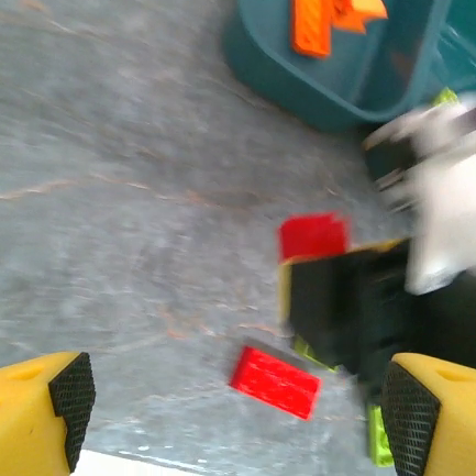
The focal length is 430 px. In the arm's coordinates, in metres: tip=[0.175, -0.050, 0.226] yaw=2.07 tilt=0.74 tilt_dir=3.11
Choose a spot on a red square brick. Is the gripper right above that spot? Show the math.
Red square brick: at (312, 238)
Going straight down, the gripper lands at: (104, 316)
Offset right in the image ≈ 0.106 m
Offset up in the image ≈ 0.047 m
Image right, in the arm's axes = (cos(yaw), sin(yaw)) = (cos(2.07), sin(2.07)) = (-0.479, 0.878)
Image up, in the arm's axes = (-sin(yaw), cos(yaw)) = (-0.878, -0.479)
Move = offset right · image right + offset up · image up = 0.106 · (-0.479, 0.878) + 0.047 · (-0.878, -0.479) = (-0.092, 0.071) m
Target = tip + move = (0.175, -0.050) + (-0.092, 0.071) = (0.083, 0.021) m
Distance to move = √((-0.092)² + 0.071²) = 0.116 m
Lined up (within 0.02 m)? 0.116 ≥ 0.02, so no
